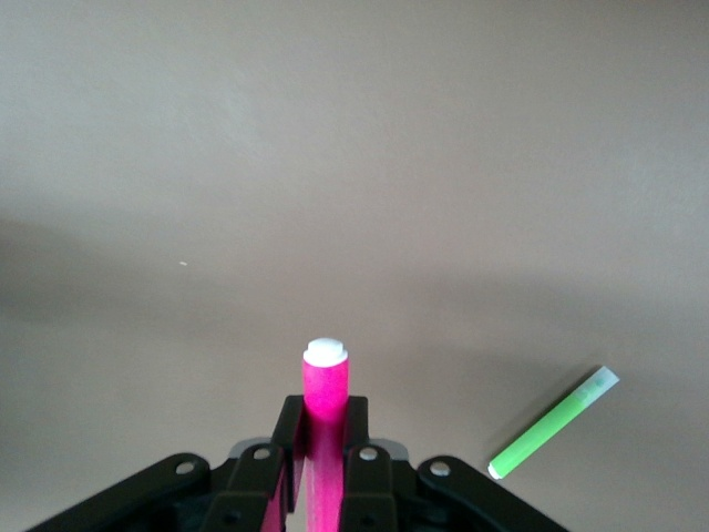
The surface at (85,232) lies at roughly 37 centimeters from the camera.
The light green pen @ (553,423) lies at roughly 35 centimeters from the camera.
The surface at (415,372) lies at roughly 36 centimeters from the camera.
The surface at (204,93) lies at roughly 34 centimeters from the camera.
